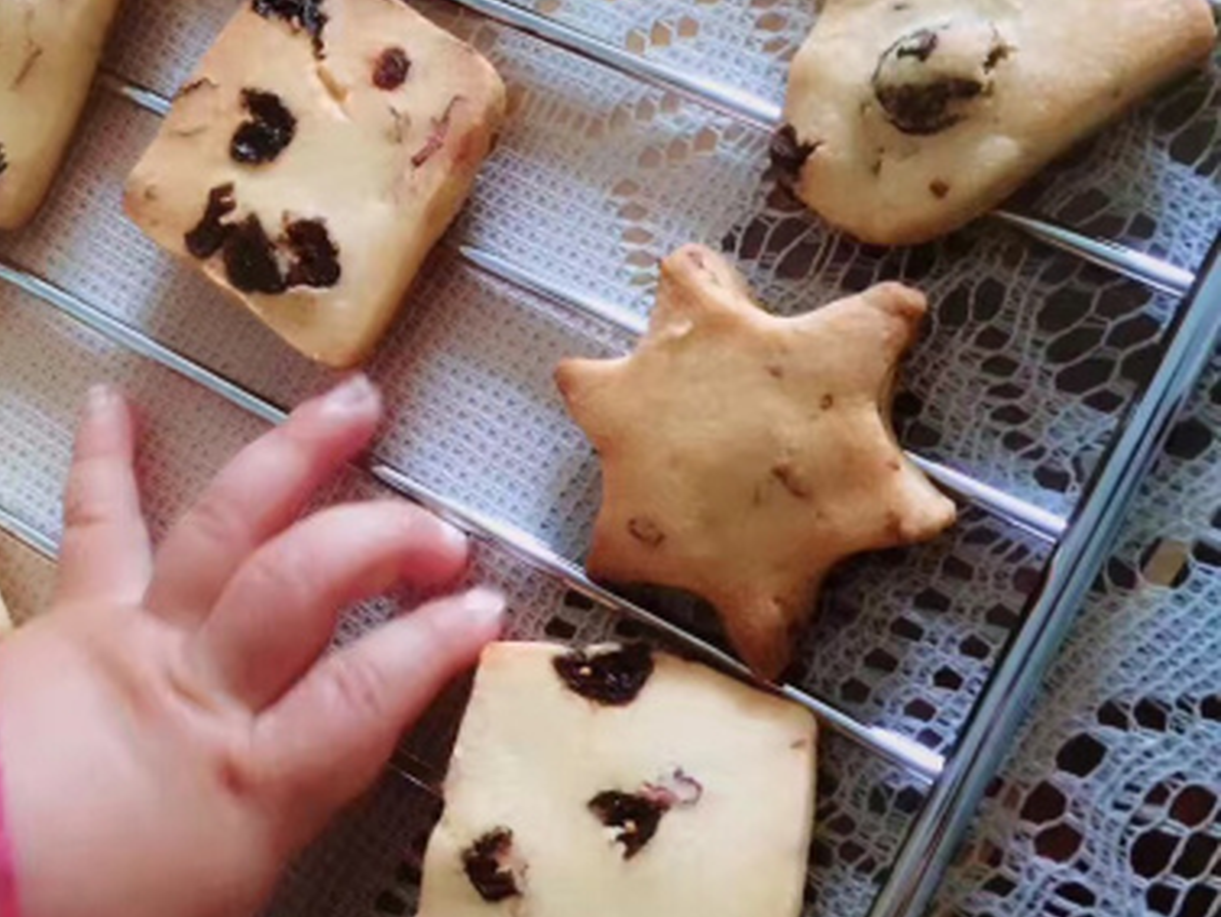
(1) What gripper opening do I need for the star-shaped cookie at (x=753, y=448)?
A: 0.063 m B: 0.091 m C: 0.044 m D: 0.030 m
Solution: C
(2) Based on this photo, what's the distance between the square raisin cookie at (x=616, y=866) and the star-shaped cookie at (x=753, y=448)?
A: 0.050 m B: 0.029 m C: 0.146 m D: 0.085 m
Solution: A
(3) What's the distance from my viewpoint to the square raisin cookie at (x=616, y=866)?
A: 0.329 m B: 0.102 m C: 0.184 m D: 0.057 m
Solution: A
